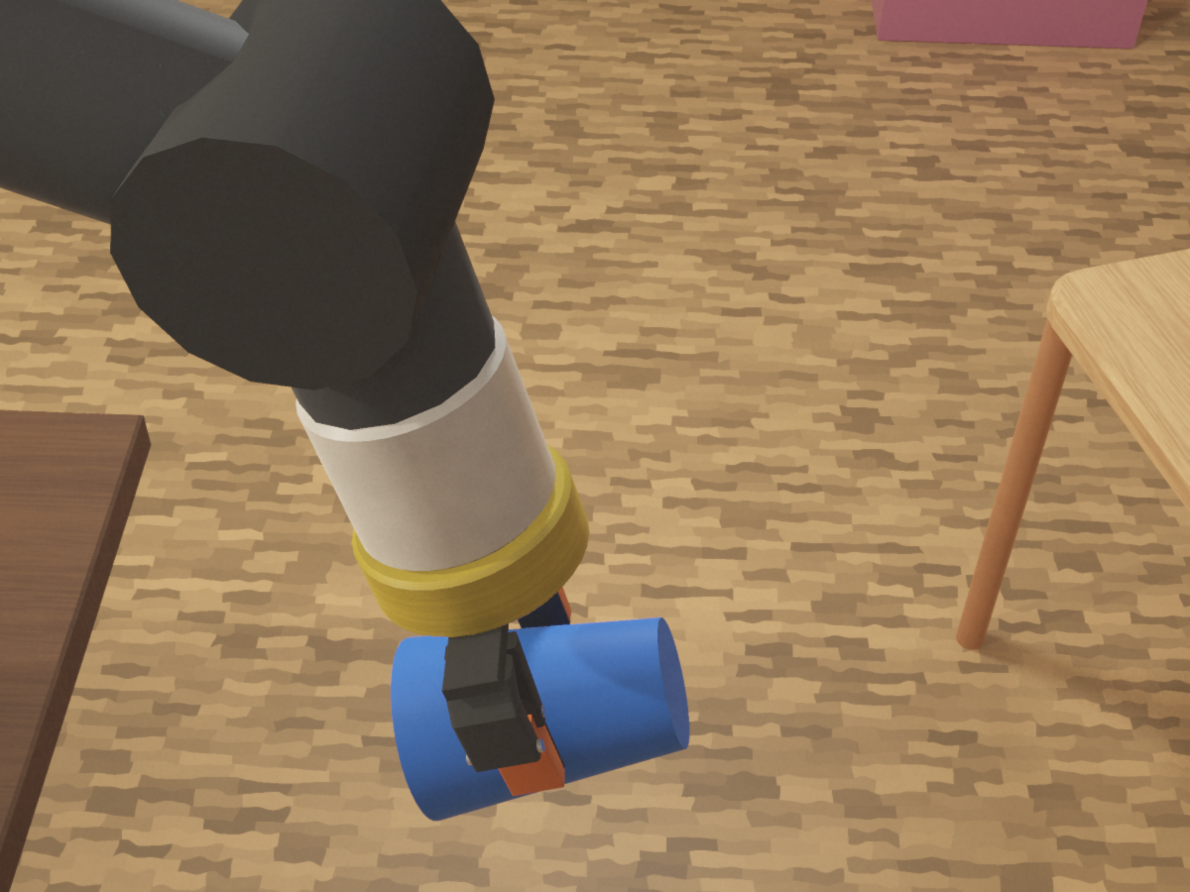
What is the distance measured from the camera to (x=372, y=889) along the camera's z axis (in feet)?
4.701

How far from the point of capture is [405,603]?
52.7cm

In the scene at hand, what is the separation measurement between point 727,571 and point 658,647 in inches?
44.31

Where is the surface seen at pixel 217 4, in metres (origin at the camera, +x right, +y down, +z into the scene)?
(-0.579, -0.678, 2.477)

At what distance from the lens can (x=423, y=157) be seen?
439 mm

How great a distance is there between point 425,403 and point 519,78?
1.939m

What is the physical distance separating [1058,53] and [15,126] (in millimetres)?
2227

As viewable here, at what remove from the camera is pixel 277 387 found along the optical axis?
1883 millimetres

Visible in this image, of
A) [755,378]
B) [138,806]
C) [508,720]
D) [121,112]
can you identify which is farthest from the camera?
[755,378]

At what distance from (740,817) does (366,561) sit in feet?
3.365

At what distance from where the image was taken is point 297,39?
439 mm

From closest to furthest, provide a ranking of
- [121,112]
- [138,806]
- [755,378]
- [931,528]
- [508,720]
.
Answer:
1. [121,112]
2. [508,720]
3. [138,806]
4. [931,528]
5. [755,378]

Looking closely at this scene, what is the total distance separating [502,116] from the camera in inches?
89.77

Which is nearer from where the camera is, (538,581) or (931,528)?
(538,581)

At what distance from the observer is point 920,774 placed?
60.14 inches

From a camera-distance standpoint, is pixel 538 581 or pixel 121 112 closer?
pixel 121 112

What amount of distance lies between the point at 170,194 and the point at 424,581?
157mm

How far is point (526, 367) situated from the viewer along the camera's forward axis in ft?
6.284

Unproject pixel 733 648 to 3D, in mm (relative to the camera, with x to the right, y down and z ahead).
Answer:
(140, 205, 1628)

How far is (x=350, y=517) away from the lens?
1.720 ft

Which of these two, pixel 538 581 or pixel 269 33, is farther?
pixel 538 581

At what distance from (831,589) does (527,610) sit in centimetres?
119.2

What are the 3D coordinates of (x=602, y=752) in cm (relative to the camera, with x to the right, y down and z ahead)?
(0.3, 11.1, 58.1)
